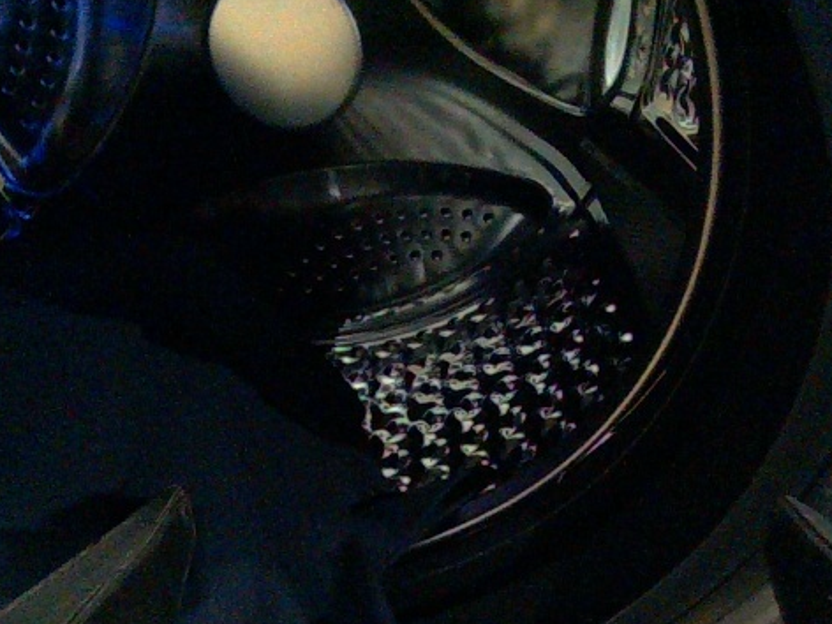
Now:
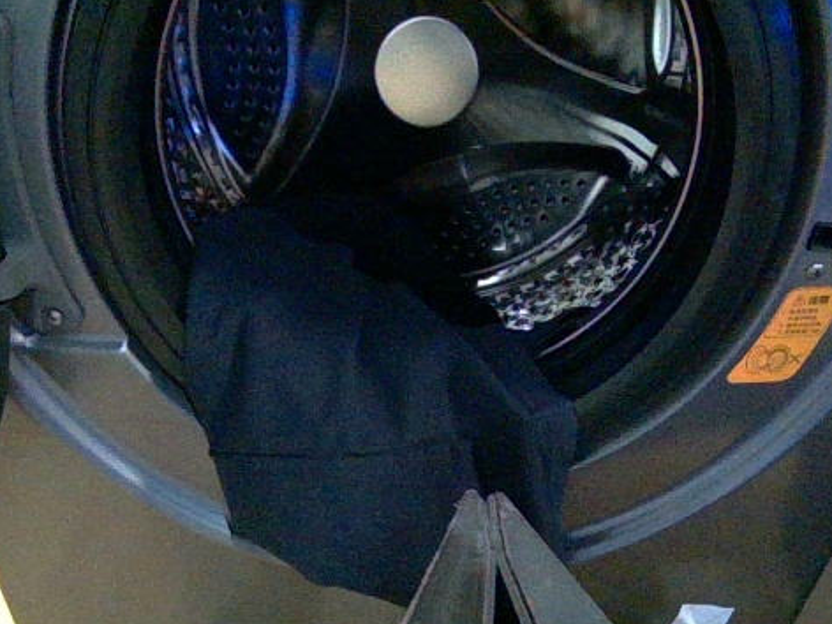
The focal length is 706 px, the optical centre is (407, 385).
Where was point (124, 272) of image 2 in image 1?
out of view
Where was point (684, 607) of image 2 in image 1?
out of view
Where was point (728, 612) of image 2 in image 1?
out of view
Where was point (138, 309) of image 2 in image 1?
out of view
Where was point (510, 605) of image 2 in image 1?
on the gripper
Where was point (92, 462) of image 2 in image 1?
out of view
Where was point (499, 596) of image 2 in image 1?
on the gripper
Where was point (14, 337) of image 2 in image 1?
out of view
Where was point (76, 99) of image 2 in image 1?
out of view
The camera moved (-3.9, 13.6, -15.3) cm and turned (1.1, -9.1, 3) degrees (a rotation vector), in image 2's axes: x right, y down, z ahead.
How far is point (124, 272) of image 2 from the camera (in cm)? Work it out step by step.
Same point in image 1: out of view, so can't triangulate
Estimated depth ~ 40.3 cm
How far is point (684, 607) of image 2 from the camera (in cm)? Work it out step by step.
Same point in image 1: out of view, so can't triangulate
Estimated depth ~ 53.0 cm
